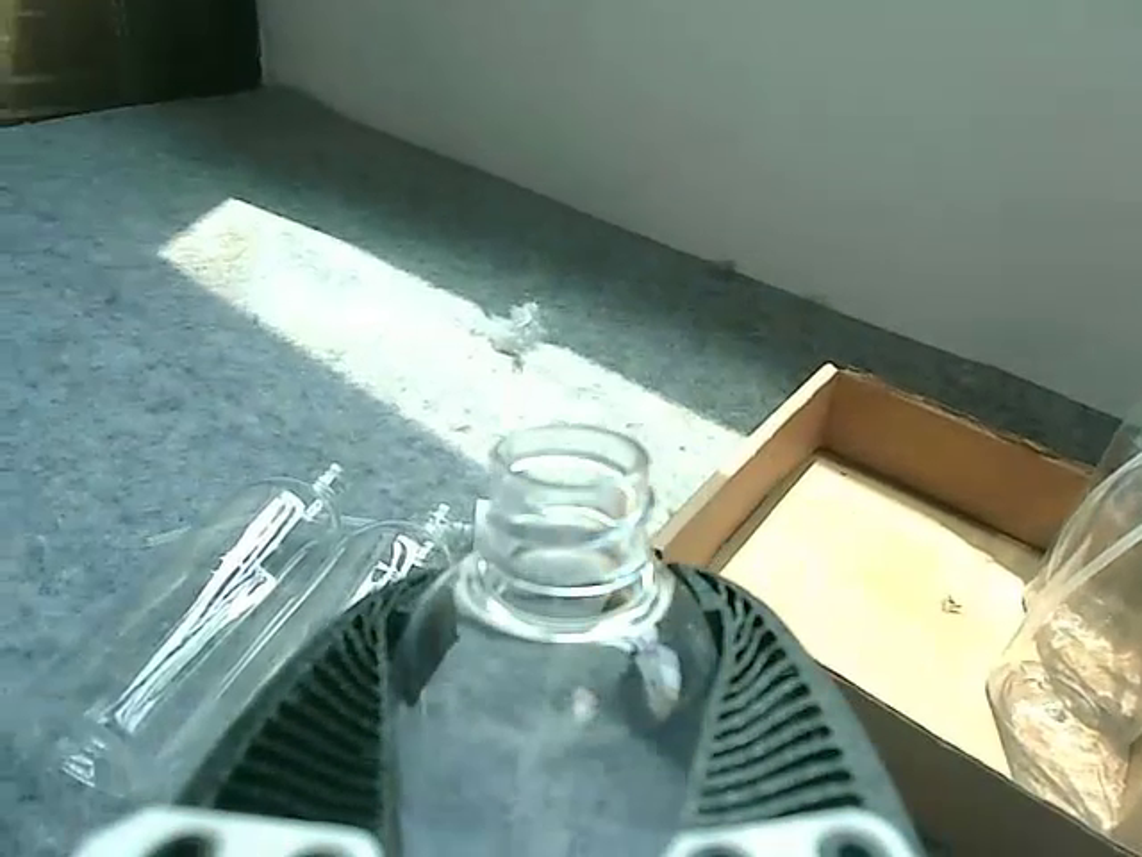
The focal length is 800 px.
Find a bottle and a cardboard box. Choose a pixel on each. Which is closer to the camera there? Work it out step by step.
Bottle: pixel (554, 665), depth ≈ 10.2 cm
Cardboard box: pixel (878, 516), depth ≈ 32.3 cm
Compare the depths: 10.2 < 32.3
Closer: bottle
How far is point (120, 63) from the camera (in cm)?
60.3
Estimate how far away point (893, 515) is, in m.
0.325
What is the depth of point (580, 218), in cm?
53.8
